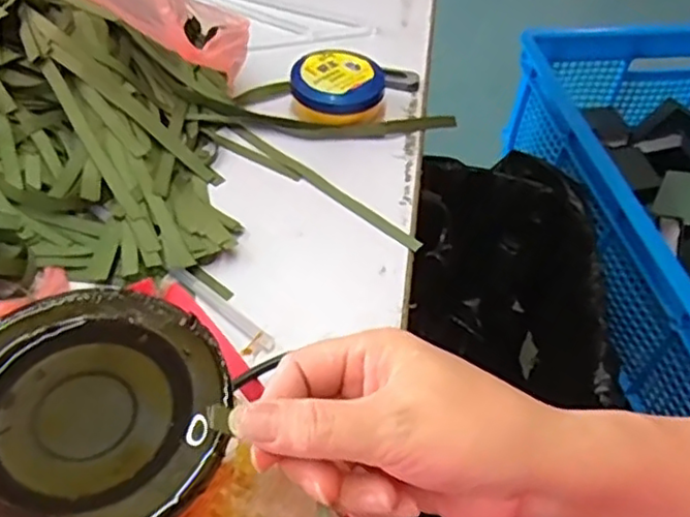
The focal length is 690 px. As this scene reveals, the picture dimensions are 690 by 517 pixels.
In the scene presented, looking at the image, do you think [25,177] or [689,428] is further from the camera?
[25,177]

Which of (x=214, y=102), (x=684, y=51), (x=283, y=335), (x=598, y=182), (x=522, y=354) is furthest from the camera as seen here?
(x=684, y=51)

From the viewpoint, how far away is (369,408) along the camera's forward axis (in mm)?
258

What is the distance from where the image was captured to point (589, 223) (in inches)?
36.22

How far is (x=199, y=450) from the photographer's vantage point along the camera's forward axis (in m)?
0.267

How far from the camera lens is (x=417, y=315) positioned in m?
1.089

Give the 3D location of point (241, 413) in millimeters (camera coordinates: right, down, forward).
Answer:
(-40, 59, 262)

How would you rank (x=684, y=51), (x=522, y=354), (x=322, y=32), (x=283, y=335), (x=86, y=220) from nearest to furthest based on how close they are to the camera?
1. (x=283, y=335)
2. (x=86, y=220)
3. (x=322, y=32)
4. (x=522, y=354)
5. (x=684, y=51)

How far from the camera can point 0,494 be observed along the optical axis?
0.253 metres

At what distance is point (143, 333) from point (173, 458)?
62mm

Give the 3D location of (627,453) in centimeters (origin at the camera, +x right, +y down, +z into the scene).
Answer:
(10.9, 7.5, 26.5)

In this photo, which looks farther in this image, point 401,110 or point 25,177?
point 401,110

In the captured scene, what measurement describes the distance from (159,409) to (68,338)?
0.055 m

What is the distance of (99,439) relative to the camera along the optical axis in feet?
0.899

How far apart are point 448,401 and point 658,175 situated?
38.66 inches

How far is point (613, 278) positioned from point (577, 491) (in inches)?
26.86

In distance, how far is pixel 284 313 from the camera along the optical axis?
1.357 ft

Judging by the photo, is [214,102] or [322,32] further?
[322,32]

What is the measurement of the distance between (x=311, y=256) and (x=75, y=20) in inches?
10.02

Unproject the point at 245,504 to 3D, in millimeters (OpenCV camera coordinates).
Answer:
(-41, 100, 281)

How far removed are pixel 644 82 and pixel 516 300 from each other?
0.485m

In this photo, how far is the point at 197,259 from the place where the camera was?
42.5 cm

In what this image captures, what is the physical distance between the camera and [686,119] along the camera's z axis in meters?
1.202
